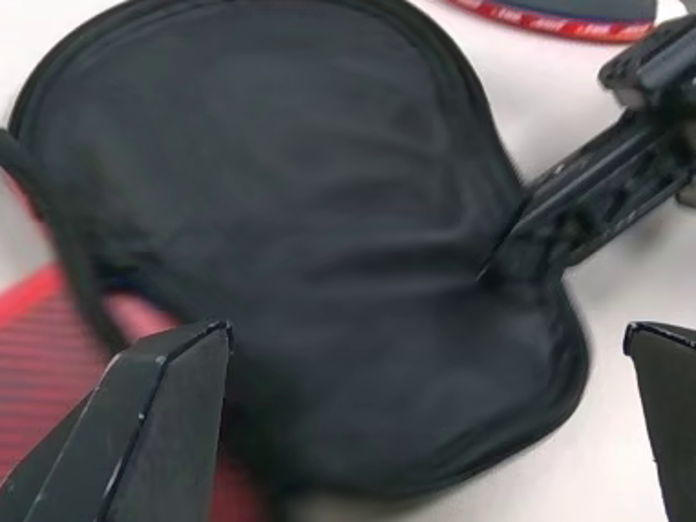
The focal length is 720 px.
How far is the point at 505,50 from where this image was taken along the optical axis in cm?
40.1

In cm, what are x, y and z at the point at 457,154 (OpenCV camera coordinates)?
(4.6, -4.5, 30.1)

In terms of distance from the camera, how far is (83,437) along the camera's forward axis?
6.9 centimetres

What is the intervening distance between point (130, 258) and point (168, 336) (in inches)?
6.29

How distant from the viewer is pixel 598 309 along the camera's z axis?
0.837ft

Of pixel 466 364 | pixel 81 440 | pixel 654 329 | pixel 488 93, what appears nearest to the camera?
pixel 81 440

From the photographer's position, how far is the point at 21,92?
30.7 centimetres

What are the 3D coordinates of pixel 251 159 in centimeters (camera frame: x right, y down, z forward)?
(-3.8, -4.0, 28.8)

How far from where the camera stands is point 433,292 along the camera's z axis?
24.8cm

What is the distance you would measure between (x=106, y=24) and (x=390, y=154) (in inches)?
5.90

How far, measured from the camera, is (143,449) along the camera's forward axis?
0.222 feet

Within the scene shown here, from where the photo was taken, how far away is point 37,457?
0.067 m

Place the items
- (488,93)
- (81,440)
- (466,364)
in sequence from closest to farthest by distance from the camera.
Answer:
(81,440)
(466,364)
(488,93)

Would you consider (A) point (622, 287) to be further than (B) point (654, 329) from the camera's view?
Yes

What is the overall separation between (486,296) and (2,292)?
0.158 meters

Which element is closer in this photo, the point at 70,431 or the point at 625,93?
the point at 70,431

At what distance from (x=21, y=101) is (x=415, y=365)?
199 mm

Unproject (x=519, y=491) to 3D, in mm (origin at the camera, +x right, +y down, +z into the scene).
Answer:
(48, 65, 197)

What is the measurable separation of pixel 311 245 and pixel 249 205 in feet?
0.102

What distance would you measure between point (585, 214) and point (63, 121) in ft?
0.672

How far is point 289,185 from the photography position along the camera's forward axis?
0.916 ft

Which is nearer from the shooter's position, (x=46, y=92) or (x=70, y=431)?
(x=70, y=431)

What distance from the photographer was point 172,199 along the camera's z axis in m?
0.268
